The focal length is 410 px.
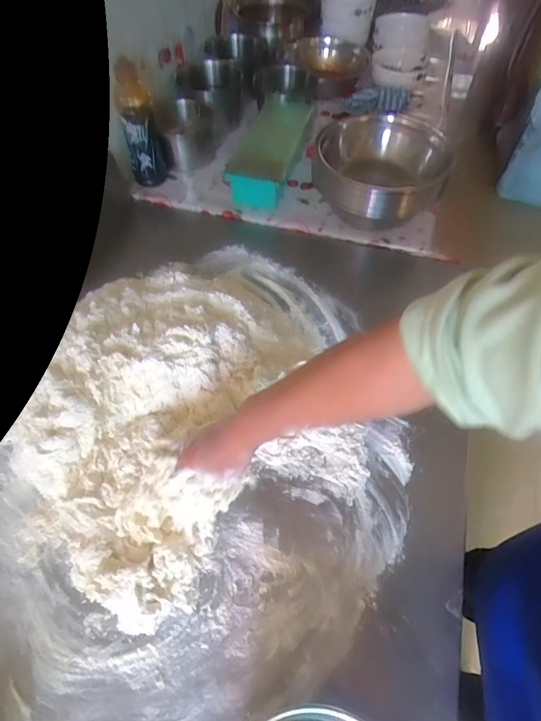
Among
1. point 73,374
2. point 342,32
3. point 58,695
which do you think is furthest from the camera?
point 342,32

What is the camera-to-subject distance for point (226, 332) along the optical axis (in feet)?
1.939

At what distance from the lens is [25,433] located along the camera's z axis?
528 millimetres

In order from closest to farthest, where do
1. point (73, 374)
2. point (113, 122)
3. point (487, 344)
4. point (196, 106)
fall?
point (487, 344) < point (73, 374) < point (113, 122) < point (196, 106)

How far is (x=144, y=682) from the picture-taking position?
0.427 meters

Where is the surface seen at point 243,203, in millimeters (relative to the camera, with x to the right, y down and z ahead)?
(-52, -308, 815)

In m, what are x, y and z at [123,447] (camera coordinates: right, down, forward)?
(-0.186, 0.111, 0.525)

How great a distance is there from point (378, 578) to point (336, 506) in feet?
0.301

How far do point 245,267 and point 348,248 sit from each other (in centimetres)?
21.2

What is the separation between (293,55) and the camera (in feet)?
3.630

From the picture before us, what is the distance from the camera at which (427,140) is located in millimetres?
773

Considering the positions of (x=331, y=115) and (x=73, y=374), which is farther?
(x=331, y=115)

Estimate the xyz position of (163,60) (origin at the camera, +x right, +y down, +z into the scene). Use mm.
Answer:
(-228, -639, 883)

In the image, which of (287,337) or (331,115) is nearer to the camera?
(287,337)

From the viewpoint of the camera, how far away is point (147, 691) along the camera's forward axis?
16.65 inches

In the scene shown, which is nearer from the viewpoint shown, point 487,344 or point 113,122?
point 487,344

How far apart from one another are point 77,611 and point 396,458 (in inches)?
16.70

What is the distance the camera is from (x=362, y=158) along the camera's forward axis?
2.616 ft

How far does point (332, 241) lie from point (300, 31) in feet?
2.582

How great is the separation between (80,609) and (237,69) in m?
1.055

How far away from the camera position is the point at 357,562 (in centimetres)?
49.4

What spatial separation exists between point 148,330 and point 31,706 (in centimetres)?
43.3

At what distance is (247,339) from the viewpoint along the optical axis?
0.618 m
